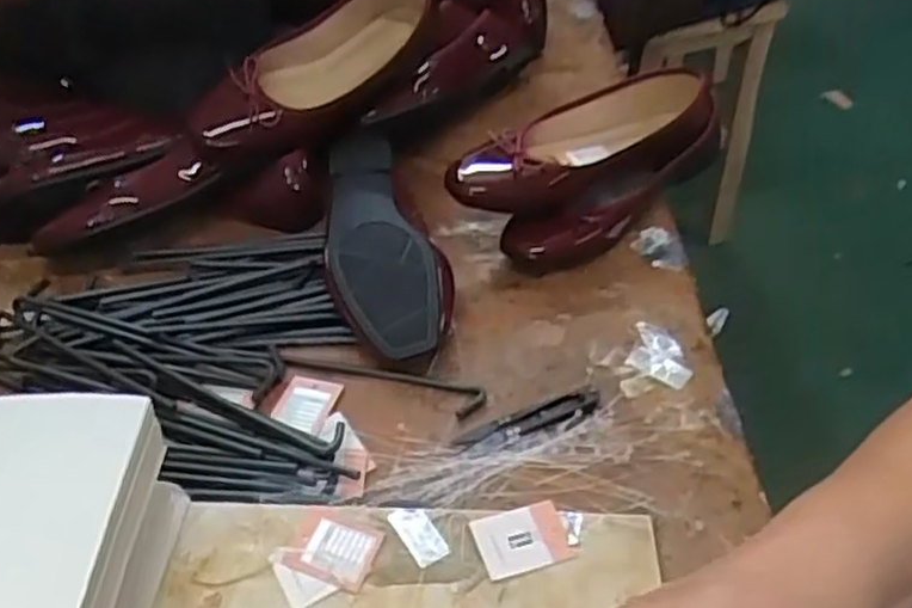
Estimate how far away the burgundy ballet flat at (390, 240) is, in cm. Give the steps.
Opposite edges: (329, 150), (434, 358)
Real size ≈ 18.1 cm
Size in pixels = √((434 − 329)² + (358 − 150)²) = 233 px
Focal length ≈ 850 px
Depth = focal length × real size ÷ size in pixels = 850 × 18.1 ÷ 233 = 66.0 cm
